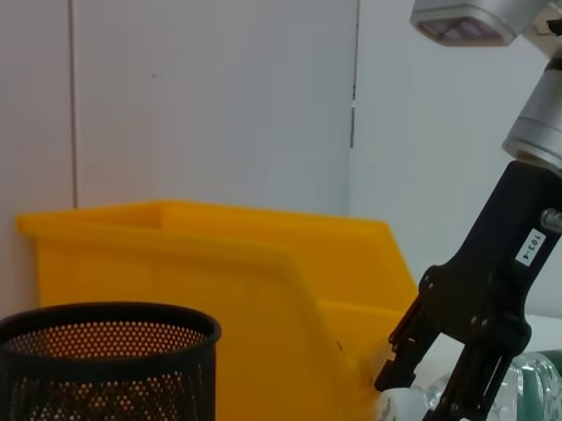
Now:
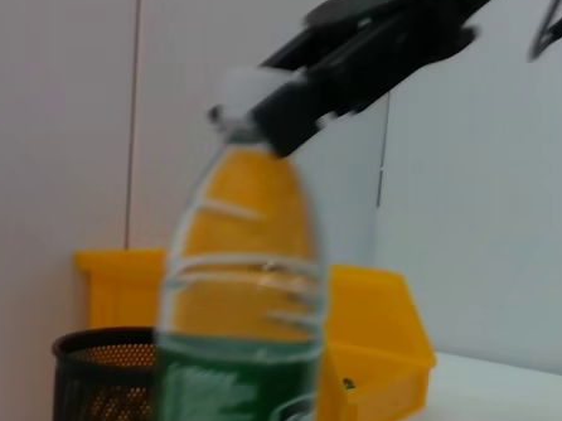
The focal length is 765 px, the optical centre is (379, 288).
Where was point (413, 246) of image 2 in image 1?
[394, 189]
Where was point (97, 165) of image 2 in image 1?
[36, 114]
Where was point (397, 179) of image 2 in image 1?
[372, 117]
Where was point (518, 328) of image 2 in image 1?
hidden
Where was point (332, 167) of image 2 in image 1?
[302, 106]
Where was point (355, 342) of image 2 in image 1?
[342, 298]
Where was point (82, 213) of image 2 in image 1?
[23, 170]
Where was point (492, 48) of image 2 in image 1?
out of view
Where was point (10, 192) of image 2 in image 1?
out of view
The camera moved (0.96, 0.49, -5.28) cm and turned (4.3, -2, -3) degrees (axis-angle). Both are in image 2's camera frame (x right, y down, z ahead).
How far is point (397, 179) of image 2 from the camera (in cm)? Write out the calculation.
In image 1: (372, 117)
Lens distortion: small
Without the rotation = (372, 117) rotated by (-4.3, 2, 3) degrees = (406, 177)
Parallax in x = 406 − 397 = 9 px, too small to triangulate
Depth by eye ≈ 90.6 cm
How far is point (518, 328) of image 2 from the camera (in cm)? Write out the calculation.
In image 1: hidden, so can't triangulate
Depth by eye ≈ 86.8 cm
